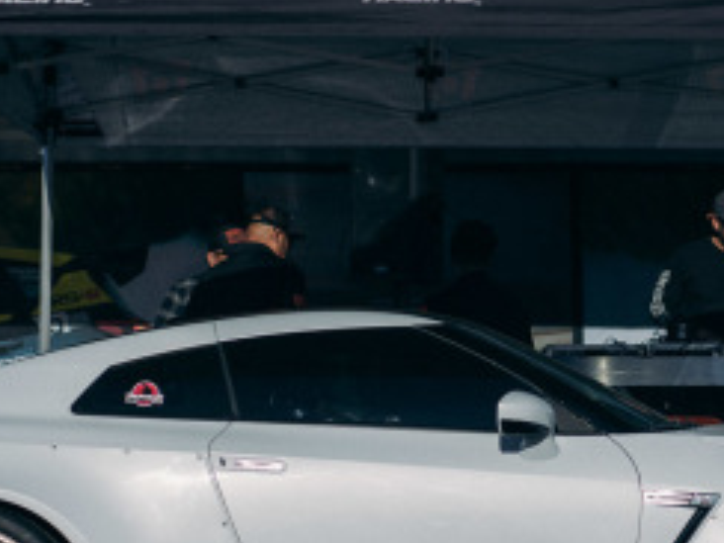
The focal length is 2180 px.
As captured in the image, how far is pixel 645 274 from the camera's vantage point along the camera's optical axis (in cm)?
1652

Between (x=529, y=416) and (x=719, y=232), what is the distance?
5.11m

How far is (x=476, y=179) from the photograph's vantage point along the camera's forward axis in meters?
16.5

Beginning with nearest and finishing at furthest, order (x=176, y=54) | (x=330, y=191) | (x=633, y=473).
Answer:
(x=633, y=473)
(x=176, y=54)
(x=330, y=191)

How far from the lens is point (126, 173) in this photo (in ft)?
53.6

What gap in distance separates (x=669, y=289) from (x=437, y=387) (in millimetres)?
4952

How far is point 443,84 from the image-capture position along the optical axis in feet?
34.4

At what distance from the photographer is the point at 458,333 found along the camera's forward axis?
694 cm

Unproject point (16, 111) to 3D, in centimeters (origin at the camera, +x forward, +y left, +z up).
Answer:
(1020, 160, 74)

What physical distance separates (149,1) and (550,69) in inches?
142

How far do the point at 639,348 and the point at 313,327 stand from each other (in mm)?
4481

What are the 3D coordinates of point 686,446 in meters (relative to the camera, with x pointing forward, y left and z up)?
(6.58, -0.99, -0.53)

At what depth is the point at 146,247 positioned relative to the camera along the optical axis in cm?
1629

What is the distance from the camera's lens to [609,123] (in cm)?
1156

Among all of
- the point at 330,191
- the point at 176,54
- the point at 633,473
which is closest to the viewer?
the point at 633,473

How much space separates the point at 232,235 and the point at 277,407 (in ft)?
11.1

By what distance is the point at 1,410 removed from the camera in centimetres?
678

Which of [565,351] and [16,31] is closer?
[16,31]

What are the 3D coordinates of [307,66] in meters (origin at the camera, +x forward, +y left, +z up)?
(10.24, 0.25, 0.95)

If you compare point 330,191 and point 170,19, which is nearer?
point 170,19

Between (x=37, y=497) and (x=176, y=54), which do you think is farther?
(x=176, y=54)

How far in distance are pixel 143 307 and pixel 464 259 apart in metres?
6.00

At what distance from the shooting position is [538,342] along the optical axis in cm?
1641
